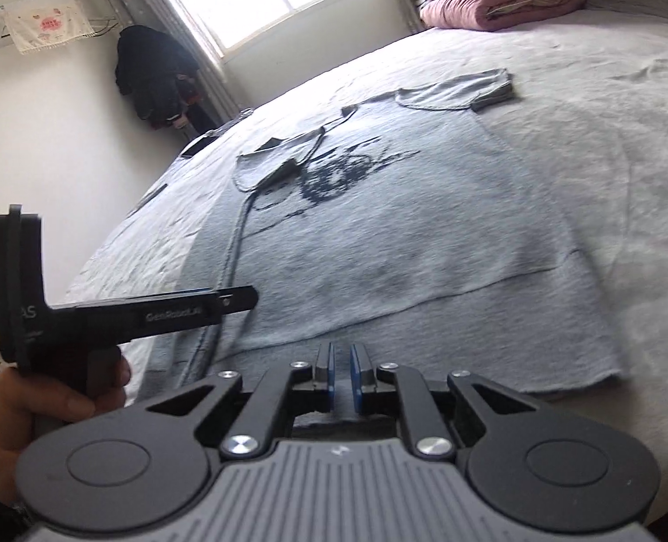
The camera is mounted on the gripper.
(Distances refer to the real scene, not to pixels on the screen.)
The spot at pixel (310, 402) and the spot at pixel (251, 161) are 56.0 cm apart.
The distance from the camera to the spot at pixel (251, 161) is 57.9 cm.
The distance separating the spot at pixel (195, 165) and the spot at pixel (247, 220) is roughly 90.0 cm.
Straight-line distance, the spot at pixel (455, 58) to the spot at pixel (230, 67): 234.7 cm.
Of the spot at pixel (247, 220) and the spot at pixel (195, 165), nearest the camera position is the spot at pixel (247, 220).
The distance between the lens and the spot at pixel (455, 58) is 57.4 cm.
